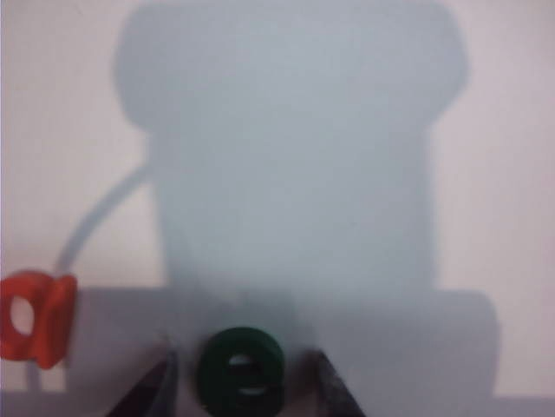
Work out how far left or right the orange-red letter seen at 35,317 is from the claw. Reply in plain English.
The sideways correction needed to align the end effector with the orange-red letter seen at 35,317 is 51 mm left.
